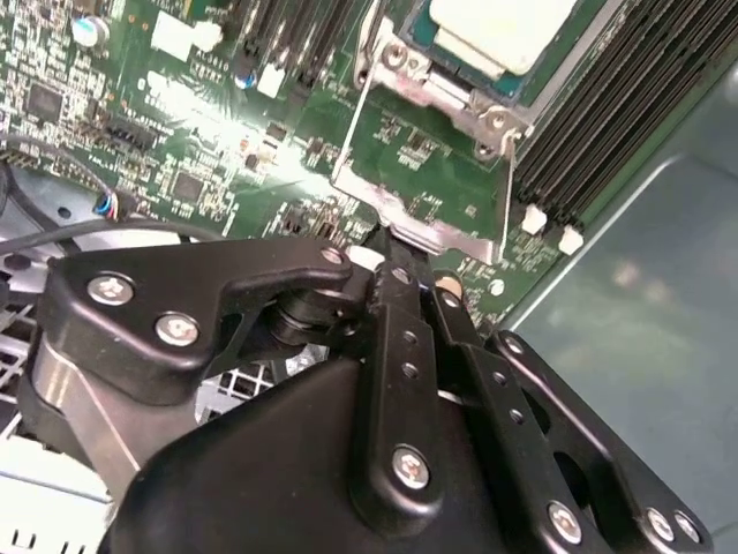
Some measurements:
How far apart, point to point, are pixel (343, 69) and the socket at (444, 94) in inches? 1.5 in
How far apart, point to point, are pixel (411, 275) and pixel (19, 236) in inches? 6.7 in
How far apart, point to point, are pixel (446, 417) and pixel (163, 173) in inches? 6.2 in
